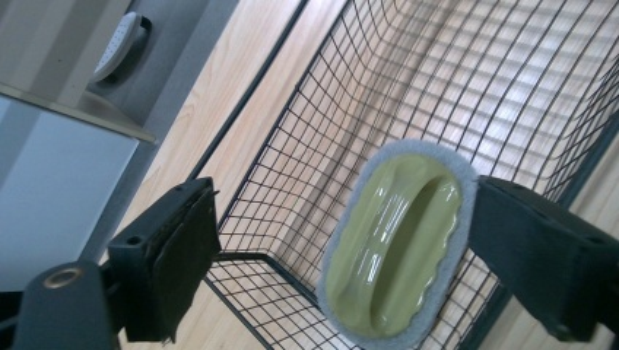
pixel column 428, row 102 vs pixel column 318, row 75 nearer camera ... Pixel column 428, row 102
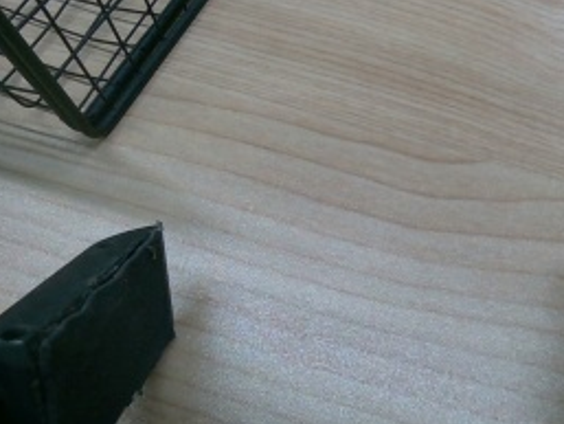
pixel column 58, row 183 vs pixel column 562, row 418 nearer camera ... Pixel column 562, row 418
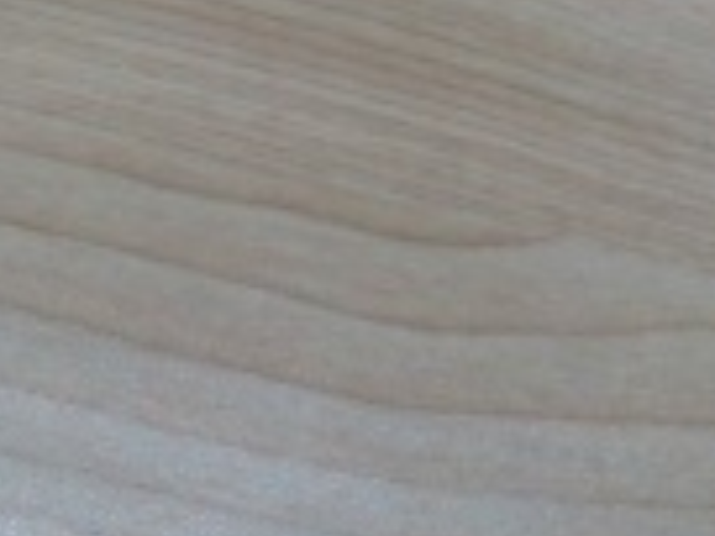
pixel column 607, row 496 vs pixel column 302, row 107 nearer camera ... Pixel column 607, row 496
